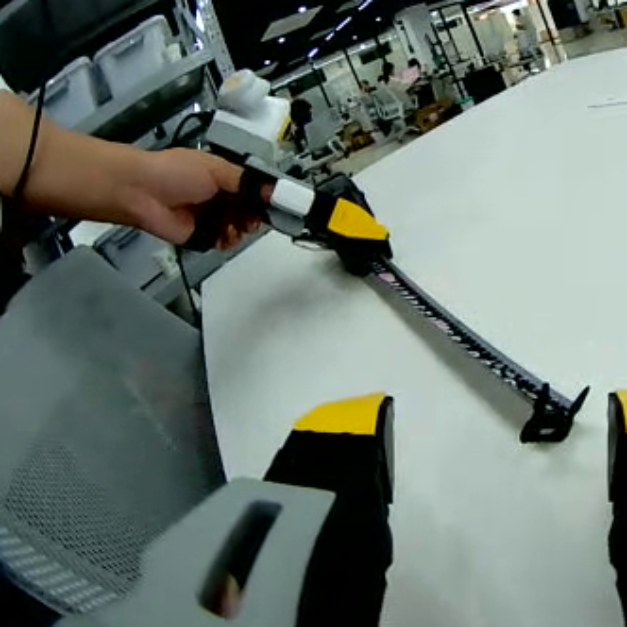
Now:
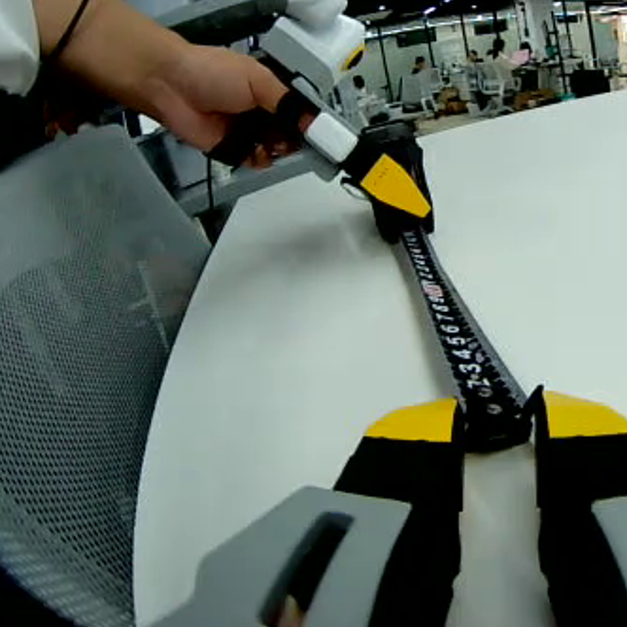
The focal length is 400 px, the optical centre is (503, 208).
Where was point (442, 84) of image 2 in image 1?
[343, 121]
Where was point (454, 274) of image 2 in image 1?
[426, 287]
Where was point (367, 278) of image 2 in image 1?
[356, 312]
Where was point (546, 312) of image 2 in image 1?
[502, 284]
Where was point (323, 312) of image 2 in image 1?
[332, 343]
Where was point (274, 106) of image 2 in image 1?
[236, 186]
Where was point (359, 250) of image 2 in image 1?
[339, 289]
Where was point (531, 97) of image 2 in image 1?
[431, 110]
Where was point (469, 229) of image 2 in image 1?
[421, 244]
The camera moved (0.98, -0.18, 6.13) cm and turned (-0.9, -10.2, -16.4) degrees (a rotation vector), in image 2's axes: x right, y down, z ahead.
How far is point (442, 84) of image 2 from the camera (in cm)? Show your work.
Same point in image 1: (343, 121)
Lens distortion: too large to triangulate
Depth by eye ≈ 522.7 cm
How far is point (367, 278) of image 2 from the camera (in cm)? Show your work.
Same point in image 1: (356, 312)
Lens distortion: too large to triangulate
Depth by eye ≈ 24.8 cm
